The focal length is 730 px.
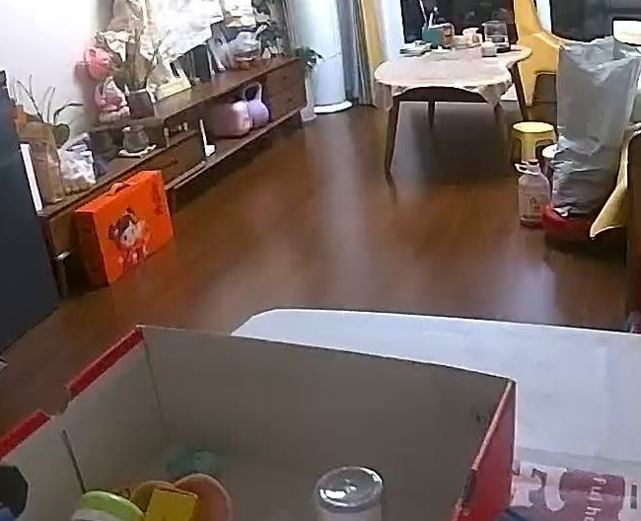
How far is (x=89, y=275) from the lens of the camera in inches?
107.47

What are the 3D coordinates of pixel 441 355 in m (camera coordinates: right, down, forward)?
(0.110, 0.085, 0.663)

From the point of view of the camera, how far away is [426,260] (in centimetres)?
268.1

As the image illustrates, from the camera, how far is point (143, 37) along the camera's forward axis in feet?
11.081

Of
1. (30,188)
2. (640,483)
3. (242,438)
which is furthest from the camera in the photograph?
(30,188)

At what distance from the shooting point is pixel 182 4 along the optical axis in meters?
3.711

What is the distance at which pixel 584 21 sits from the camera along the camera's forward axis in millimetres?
4543

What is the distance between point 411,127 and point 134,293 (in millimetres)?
2306

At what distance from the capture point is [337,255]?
279.1 cm

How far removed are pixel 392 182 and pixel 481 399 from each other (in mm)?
3135

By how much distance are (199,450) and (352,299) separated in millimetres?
1901

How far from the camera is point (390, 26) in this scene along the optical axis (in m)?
5.013

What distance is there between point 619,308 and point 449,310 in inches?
21.73

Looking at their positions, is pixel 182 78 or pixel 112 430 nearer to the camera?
pixel 112 430

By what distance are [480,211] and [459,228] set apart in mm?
202

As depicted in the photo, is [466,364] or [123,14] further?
[123,14]

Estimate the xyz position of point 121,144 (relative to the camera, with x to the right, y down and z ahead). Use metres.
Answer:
(-0.878, -0.530, 3.195)

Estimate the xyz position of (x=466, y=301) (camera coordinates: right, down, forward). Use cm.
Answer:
(47.6, 12.7, 236.7)

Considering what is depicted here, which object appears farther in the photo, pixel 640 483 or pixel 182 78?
pixel 182 78

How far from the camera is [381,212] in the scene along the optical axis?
318.3 cm

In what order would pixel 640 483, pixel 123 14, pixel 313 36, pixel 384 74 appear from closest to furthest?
pixel 640 483 → pixel 123 14 → pixel 384 74 → pixel 313 36

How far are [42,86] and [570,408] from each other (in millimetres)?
2829

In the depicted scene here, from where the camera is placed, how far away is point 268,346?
499 millimetres
